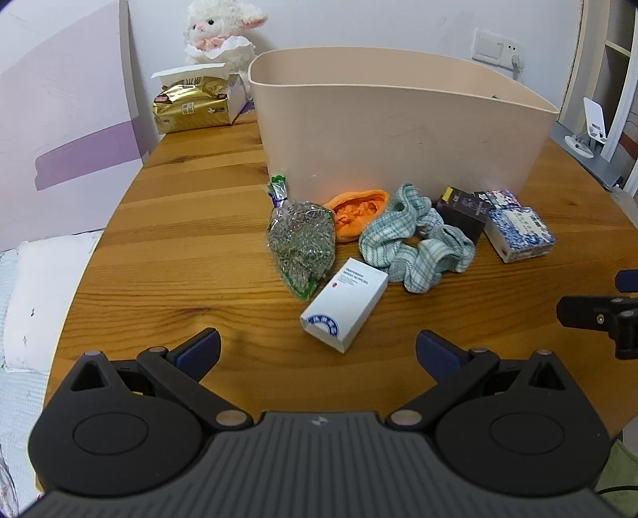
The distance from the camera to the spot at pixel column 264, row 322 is 192 mm.
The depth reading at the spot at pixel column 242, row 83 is 440 mm.
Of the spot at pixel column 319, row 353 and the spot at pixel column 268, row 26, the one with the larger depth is the spot at pixel column 268, row 26.
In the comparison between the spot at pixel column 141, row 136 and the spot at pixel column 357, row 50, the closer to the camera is the spot at pixel column 357, row 50.
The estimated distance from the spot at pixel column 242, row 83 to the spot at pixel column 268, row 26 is 183 mm.
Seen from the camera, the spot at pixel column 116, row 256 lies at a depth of 234 mm.
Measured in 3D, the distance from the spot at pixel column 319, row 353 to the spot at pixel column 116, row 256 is 210 mm.
